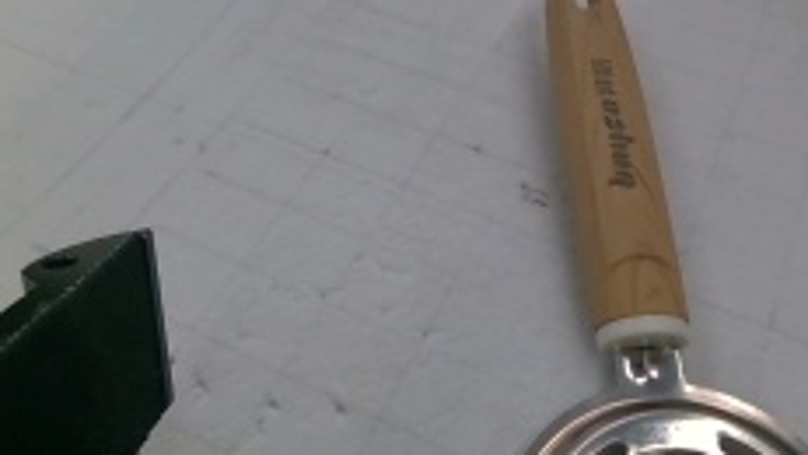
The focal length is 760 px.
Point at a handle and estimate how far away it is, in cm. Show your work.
Position in the image: (624, 229)
Endpoints: (566, 154), (652, 140)
Apparent size = √((652 - 566)² + (154 - 140)²) = 87 px
Physical size ≈ 2.1 cm
Distance from the camera = focal length · physical size / apparent size = 760 · 2.1 / 87 = 18.3 cm
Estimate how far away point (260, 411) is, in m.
0.160
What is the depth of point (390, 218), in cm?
19.1
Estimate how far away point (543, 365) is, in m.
0.168
